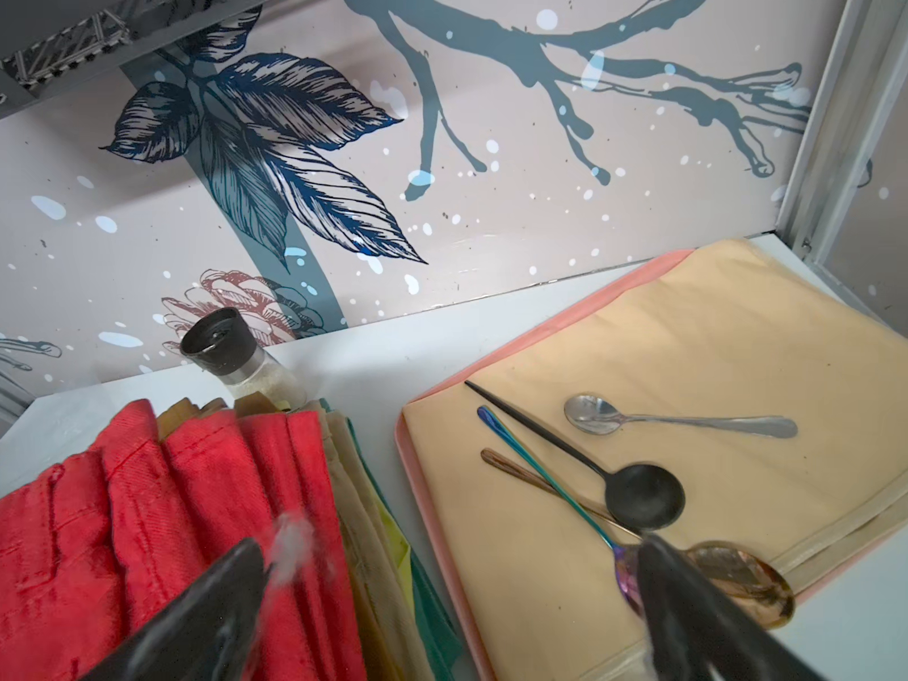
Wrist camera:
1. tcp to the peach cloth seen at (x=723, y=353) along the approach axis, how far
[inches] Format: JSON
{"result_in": 9.3}
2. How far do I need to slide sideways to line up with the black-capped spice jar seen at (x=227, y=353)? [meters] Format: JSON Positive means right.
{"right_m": -0.210}
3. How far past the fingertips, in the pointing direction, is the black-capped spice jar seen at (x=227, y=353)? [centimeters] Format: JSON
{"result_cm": 25.5}
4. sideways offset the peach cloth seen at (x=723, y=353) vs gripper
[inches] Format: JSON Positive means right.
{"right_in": 9.7}
